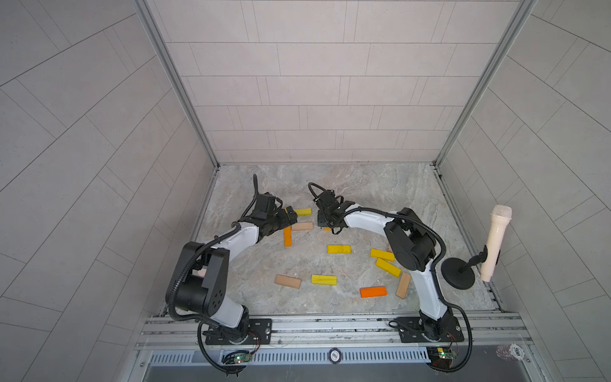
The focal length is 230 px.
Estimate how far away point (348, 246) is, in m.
0.928
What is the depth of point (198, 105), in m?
0.994
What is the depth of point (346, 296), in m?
0.813
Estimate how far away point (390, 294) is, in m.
0.820
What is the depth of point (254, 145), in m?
1.174
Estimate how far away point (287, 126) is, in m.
1.091
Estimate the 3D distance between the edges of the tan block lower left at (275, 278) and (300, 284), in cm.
9.4
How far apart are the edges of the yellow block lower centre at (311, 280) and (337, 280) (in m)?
0.093
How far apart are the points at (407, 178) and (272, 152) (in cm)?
69.9
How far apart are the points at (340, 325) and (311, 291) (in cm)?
14.4
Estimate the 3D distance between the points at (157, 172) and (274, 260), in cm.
52.5
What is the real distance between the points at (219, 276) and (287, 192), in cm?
66.8
